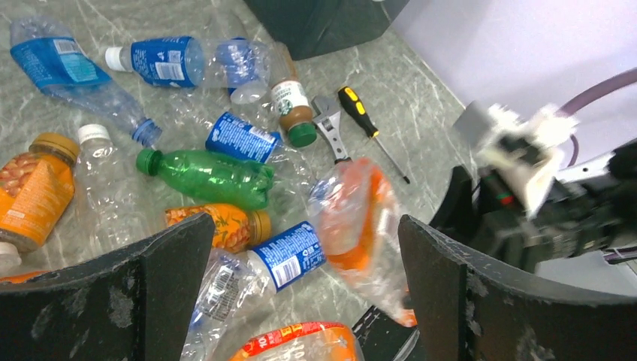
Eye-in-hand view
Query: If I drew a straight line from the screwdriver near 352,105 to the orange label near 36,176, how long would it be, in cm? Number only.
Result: 42.9
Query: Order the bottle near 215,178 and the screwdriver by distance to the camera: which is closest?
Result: bottle
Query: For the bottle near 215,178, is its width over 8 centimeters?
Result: no
